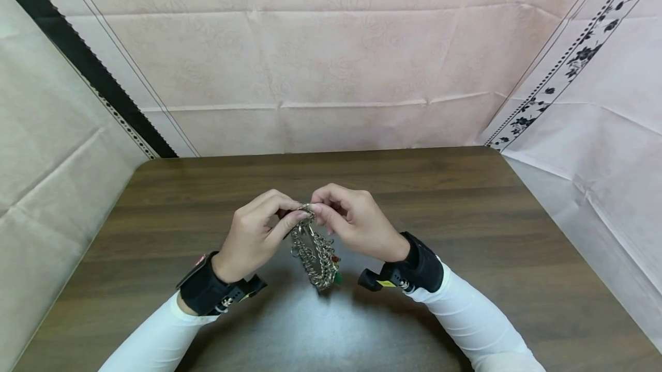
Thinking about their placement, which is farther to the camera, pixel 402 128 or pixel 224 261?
pixel 402 128

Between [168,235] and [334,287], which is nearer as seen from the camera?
[334,287]

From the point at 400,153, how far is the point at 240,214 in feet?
1.776

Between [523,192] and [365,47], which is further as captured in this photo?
[523,192]

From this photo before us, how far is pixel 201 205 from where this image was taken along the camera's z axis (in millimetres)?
570

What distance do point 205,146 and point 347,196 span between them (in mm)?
523

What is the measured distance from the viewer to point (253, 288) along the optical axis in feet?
1.124

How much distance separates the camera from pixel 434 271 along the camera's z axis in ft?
0.946

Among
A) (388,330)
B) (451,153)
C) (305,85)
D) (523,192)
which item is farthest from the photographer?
(451,153)

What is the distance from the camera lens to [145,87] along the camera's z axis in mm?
505

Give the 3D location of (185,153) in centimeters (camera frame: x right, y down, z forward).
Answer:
(-40.1, -10.0, 66.6)

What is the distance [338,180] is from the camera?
2.091 feet

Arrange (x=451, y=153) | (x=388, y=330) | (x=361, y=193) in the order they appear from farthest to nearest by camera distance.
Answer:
1. (x=451, y=153)
2. (x=388, y=330)
3. (x=361, y=193)

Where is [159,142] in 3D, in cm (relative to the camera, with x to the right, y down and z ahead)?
(-44.0, -12.3, 62.2)

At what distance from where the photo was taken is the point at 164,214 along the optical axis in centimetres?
55.2

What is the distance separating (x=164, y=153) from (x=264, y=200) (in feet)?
1.758

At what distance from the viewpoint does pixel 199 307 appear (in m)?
0.289

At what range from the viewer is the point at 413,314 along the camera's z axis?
430 mm

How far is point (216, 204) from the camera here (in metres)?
0.573

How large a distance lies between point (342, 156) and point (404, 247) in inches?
17.82

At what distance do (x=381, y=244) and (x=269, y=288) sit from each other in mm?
271

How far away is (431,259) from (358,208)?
4.46 inches

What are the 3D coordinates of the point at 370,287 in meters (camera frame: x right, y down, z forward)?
(0.051, 0.151, 0.332)
